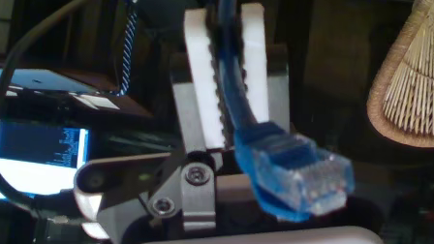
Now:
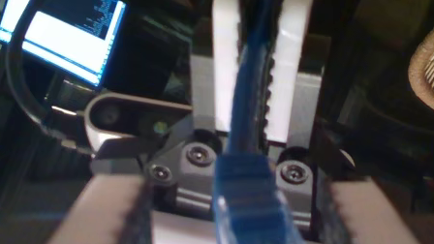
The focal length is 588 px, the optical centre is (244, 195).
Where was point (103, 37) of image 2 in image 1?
[74, 166]
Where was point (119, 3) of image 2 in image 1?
[82, 130]
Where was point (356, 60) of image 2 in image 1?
[318, 120]
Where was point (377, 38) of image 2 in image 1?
[331, 95]
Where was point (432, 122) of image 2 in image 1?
[408, 157]
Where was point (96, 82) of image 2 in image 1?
hidden
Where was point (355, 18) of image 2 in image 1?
[305, 84]
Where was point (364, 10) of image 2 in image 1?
[312, 73]
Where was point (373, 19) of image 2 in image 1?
[323, 80]
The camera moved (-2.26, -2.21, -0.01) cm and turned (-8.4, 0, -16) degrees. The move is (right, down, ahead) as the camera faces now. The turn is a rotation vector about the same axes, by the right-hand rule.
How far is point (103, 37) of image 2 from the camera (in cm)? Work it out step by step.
In image 1: (74, 166)
Lens distortion: small
Without the rotation = (74, 166) rotated by (8.4, 0, 16) degrees = (97, 32)
Disparity in x = 97 - 103 = -6 px, too small to triangulate
Depth by eye ≈ 220.1 cm
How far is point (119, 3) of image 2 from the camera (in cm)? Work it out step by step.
In image 1: (82, 130)
Lens distortion: small
Without the rotation = (82, 130) rotated by (8.4, 0, 16) degrees = (114, -2)
Disparity in x = 114 - 119 = -5 px, too small to triangulate
Depth by eye ≈ 218.8 cm
